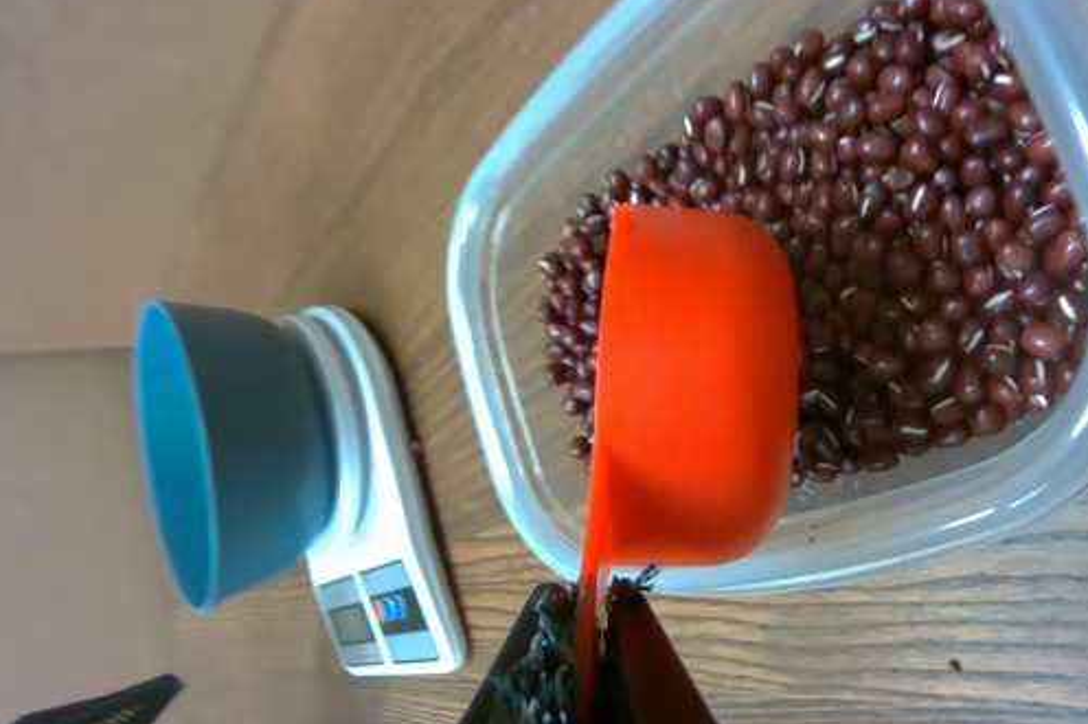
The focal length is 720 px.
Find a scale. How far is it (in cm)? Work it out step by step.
Location: (376, 562)
Endpoints: (306, 309), (406, 675)
Size in pixels = sqrt((406 - 306)**2 + (675 - 309)**2) = 379 px
True size ~ 21.2 cm
Distance = focal length * true size / size in pixels = 720 * 21.2 / 379 = 40.3 cm
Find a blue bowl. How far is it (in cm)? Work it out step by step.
Location: (229, 400)
Endpoints: (214, 308), (259, 581)
Size in pixels = sqrt((259 - 214)**2 + (581 - 308)**2) = 277 px
True size ~ 13.8 cm
Distance = focal length * true size / size in pixels = 720 * 13.8 / 277 = 35.9 cm
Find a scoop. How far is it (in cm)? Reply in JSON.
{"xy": [667, 527], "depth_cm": 10.4}
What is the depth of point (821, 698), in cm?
21.1
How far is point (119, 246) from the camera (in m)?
0.712
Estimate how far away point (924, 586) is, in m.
0.185
